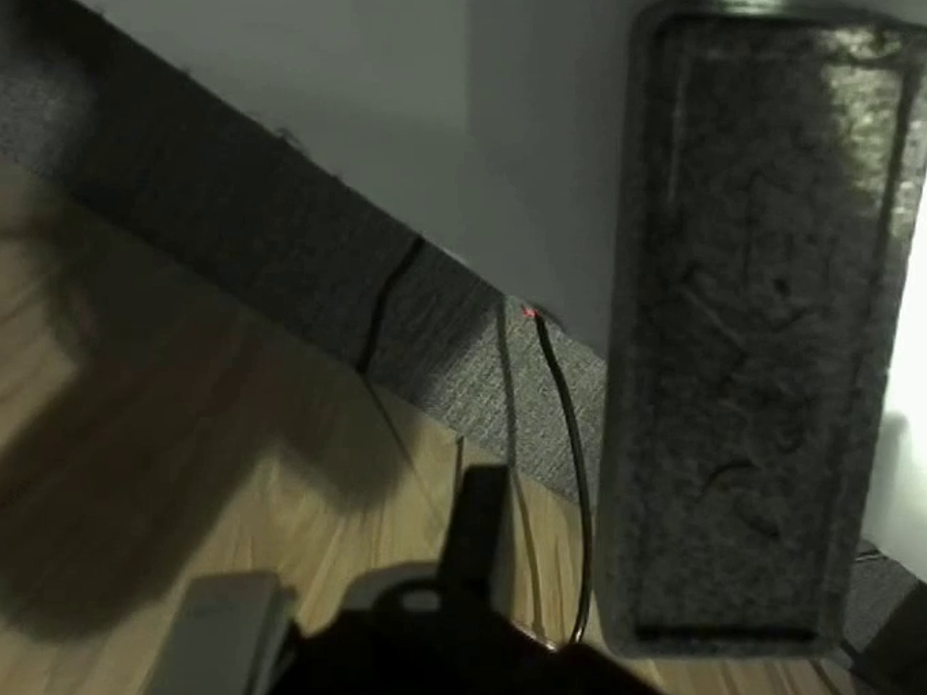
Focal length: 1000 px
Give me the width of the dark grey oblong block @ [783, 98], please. Around 4.9 centimeters, I'd say.
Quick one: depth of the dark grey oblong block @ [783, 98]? It's about 16.0 centimeters away.
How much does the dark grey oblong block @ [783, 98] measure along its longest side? Best guess, 12.0 centimeters.
